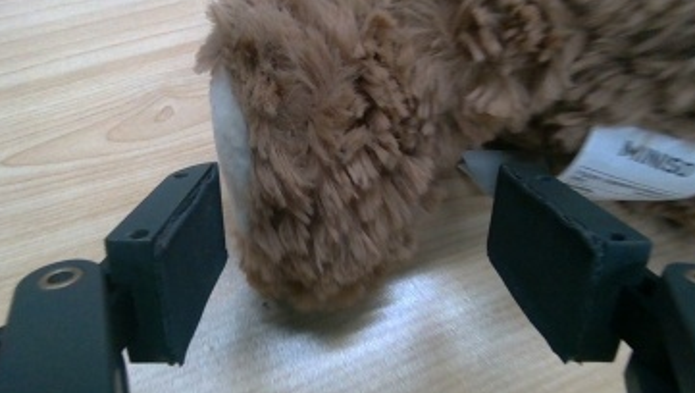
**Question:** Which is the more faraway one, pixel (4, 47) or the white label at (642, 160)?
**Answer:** pixel (4, 47)

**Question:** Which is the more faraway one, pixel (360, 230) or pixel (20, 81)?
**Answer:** pixel (20, 81)

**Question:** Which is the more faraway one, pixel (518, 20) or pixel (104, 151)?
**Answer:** pixel (104, 151)

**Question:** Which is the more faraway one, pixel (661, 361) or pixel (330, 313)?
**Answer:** pixel (330, 313)

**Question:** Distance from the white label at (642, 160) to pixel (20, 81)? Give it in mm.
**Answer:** 229

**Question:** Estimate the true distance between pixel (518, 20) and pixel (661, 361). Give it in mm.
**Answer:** 70

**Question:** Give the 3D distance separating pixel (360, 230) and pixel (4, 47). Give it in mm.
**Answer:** 196

